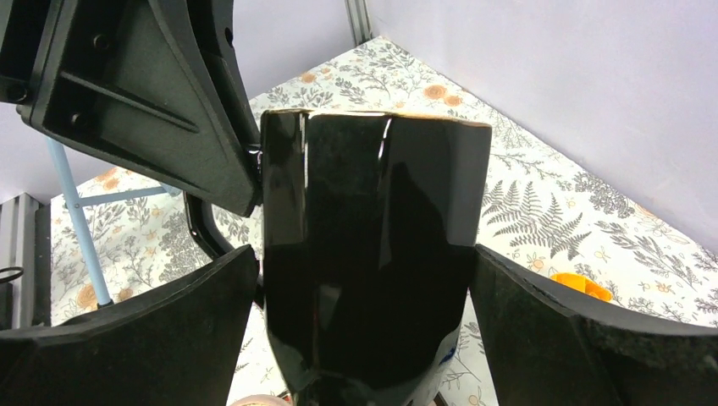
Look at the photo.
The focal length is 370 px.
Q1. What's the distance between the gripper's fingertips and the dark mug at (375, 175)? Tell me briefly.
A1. The dark mug at (375, 175) is located 5.6 cm from the end effector's fingertips.

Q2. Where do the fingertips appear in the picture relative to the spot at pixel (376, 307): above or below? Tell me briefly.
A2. In the picture, the fingertips are above the spot at pixel (376, 307).

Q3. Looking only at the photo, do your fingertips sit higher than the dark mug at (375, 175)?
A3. No.

